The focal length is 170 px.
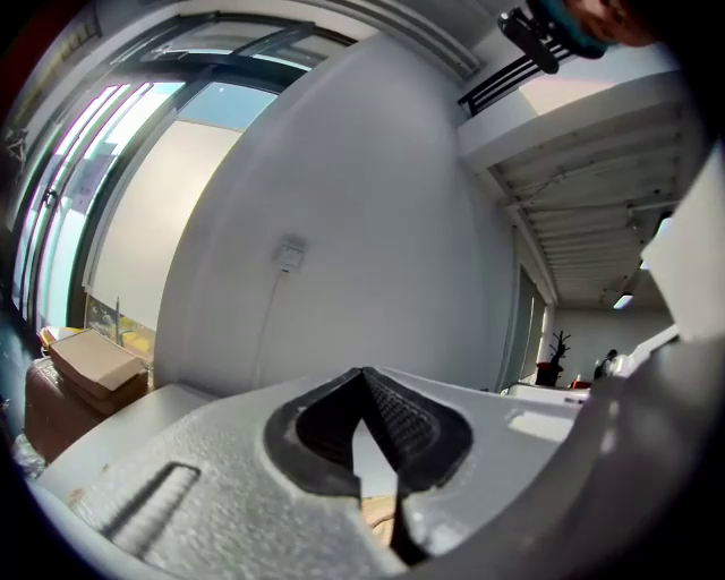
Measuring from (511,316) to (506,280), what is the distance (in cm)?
37.4

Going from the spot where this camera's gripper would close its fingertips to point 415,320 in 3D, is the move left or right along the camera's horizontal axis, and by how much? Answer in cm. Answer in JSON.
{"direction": "right", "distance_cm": 24.4}

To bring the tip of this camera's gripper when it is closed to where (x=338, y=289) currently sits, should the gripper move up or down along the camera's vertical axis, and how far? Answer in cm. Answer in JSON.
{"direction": "up", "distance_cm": 3.8}

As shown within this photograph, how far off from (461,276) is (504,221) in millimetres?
1090

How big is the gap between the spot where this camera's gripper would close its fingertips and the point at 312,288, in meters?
0.493

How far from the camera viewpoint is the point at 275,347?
20.01 inches

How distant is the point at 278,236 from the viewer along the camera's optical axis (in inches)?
20.67

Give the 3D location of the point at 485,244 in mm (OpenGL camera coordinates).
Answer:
(930, 306, -1085)

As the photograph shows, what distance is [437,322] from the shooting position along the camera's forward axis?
2.695ft

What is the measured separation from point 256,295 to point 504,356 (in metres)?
1.981

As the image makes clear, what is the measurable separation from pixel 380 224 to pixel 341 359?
0.558 meters

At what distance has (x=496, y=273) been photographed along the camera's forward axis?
3.825 feet

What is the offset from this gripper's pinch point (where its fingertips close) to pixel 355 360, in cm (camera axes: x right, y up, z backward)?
(-2.8, -23.8, -51.2)

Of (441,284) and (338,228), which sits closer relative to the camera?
(338,228)

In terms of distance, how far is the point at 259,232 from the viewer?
0.499 metres

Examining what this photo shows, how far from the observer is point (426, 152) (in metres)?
0.840

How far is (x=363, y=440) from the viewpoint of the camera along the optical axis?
0.416 meters

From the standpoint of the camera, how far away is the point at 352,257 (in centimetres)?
63.5

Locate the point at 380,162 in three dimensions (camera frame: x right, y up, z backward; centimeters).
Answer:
(9.2, 57.6, -69.6)

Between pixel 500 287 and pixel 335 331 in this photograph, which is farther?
pixel 500 287

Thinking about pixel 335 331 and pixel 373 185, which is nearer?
pixel 335 331

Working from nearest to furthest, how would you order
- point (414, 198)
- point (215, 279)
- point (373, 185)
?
point (215, 279) < point (373, 185) < point (414, 198)

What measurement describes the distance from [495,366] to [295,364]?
163.9 centimetres

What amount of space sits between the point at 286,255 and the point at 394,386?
52.7 centimetres

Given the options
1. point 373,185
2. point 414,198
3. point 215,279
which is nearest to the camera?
point 215,279

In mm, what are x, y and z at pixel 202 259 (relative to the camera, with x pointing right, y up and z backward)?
(-492, 78, -415)

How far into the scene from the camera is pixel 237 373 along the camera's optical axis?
0.445m
